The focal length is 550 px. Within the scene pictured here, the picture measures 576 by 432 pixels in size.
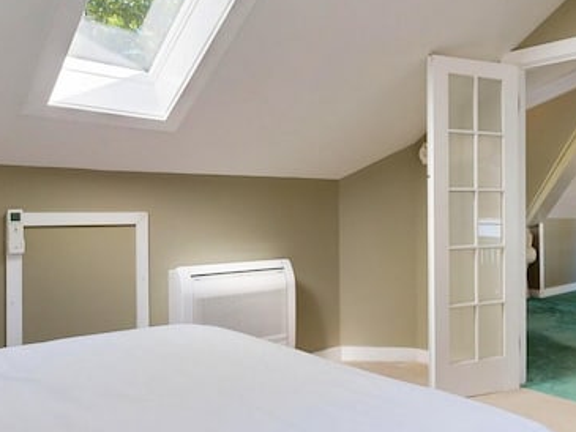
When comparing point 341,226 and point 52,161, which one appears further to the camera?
point 341,226

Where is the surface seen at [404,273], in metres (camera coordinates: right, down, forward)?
(0.81, 0.40, 3.77)

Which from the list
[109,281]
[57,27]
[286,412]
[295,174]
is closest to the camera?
[286,412]

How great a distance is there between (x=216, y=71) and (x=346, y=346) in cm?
221

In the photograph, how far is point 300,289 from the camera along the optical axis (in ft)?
12.3

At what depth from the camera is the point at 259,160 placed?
10.9 feet

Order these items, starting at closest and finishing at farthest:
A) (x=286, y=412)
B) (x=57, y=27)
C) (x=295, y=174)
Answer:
(x=286, y=412) → (x=57, y=27) → (x=295, y=174)

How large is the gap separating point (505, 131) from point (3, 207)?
2589 millimetres

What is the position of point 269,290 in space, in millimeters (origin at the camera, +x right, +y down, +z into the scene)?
(-101, 446, 3347)

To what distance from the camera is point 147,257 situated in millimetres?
3131

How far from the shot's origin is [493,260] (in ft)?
10.2

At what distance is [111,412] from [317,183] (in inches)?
106

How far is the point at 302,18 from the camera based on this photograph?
2.37m

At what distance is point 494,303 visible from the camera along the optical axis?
3083mm

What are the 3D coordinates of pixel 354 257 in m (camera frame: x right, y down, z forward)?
(0.47, 0.30, 3.88)

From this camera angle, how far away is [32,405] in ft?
4.41

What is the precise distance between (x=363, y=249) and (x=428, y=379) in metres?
1.01

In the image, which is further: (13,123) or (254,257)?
(254,257)

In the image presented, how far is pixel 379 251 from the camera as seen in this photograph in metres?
3.82

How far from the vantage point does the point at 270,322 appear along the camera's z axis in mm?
3353

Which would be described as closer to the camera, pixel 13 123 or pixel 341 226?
pixel 13 123

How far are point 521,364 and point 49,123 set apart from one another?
278cm

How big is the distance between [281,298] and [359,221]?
847mm
